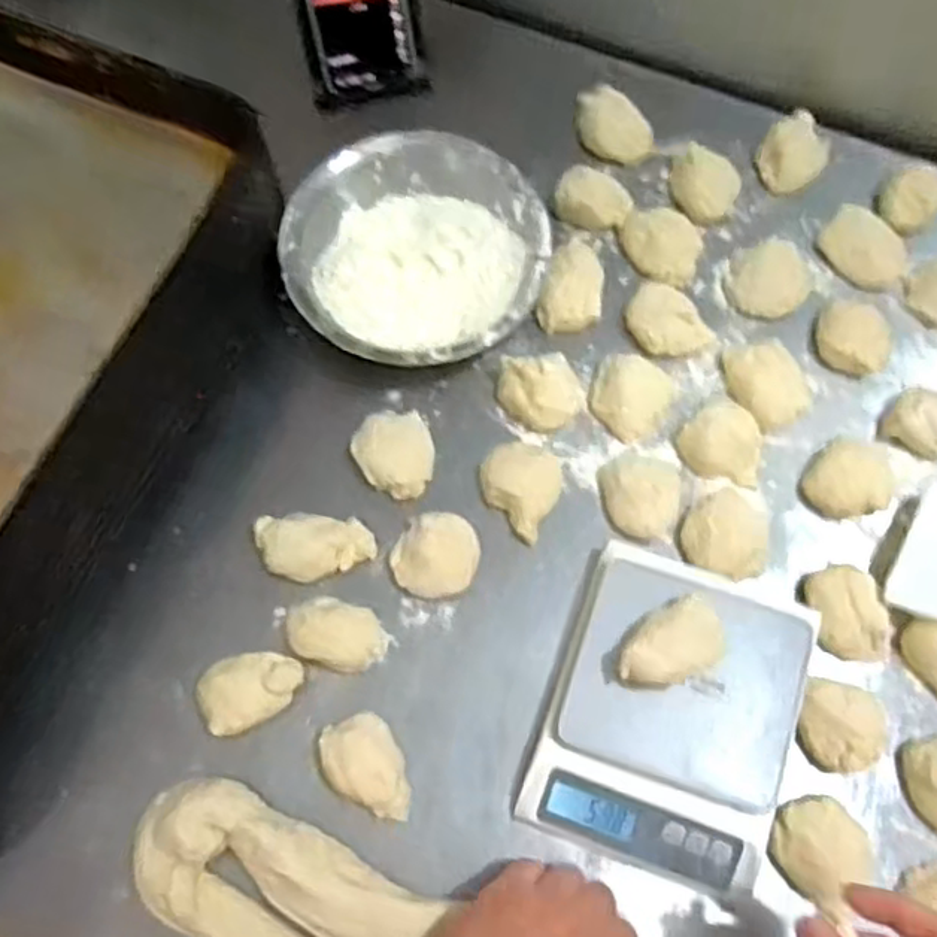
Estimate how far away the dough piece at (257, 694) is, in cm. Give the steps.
Edge pixels: (200, 713), (301, 663)
Physical size ≈ 7.4 cm
Size in the image = √((301 - 200)² + (713 - 663)²) = 113 px
Focal length ≈ 900 px
Distance from the camera = focal length × physical size / size in the image = 900 × 7.4 / 113 = 58.9 cm
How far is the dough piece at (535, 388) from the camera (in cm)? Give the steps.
Edge pixels: (495, 393), (585, 393)
Physical size ≈ 6.5 cm
Size in the image = 585 - 495 = 90 px
Distance from the camera = focal length × physical size / size in the image = 900 × 6.5 / 90 = 65.0 cm
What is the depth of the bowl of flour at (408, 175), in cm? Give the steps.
Edge pixels: (276, 249), (551, 249)
Physical size ≈ 20.9 cm
Size in the image = 551 - 276 = 275 px
Distance from the camera = focal length × physical size / size in the image = 900 × 20.9 / 275 = 68.4 cm
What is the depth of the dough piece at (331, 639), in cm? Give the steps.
Edge pixels: (285, 619), (387, 650)
Physical size ≈ 7.1 cm
Size in the image = √((387 - 285)² + (650 - 619)²) = 107 px
Distance from the camera = focal length × physical size / size in the image = 900 × 7.1 / 107 = 59.7 cm
